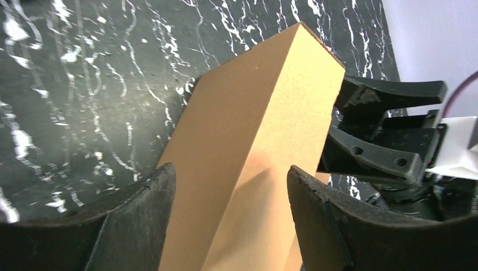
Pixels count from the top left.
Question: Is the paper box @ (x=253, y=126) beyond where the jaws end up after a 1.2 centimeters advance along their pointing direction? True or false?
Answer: True

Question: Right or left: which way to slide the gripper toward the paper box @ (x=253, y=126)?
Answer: Right

